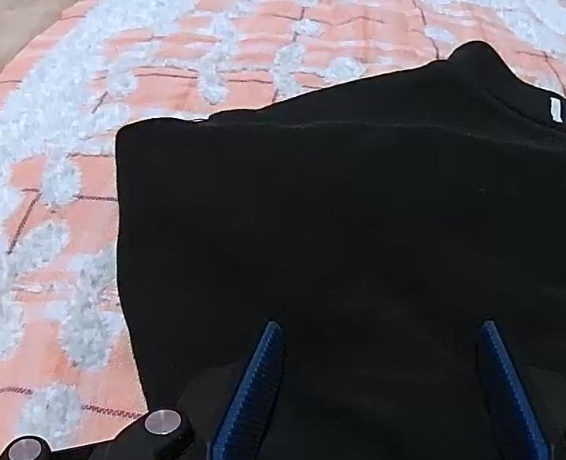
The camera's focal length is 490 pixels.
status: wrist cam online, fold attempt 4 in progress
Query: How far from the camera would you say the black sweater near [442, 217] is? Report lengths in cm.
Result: 14.1
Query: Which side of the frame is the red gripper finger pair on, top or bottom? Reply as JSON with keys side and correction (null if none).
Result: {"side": "bottom", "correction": "the gripper fingers are blue, not red"}
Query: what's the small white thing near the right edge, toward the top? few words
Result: a small tag at the neckline
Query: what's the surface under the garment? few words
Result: peach and white tufted fabric
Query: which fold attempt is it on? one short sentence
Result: It's on fold attempt 4.
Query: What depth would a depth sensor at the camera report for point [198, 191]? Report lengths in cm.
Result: 14.7
